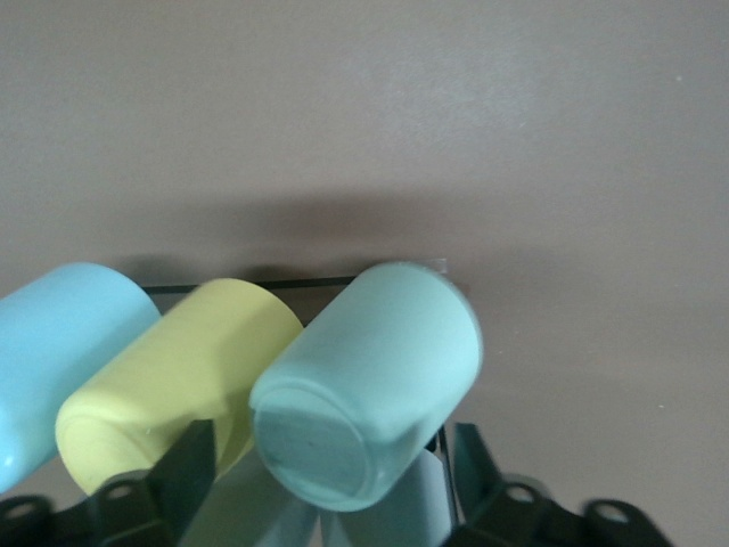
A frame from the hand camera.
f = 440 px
- sage-green cup (x, y): <365, 383>
- camera-to-spot at <137, 473> distance: 5.3 inches
- rack (x, y): <285, 283>
- yellow cup pixel: <182, 365>
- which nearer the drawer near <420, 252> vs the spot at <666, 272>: not found
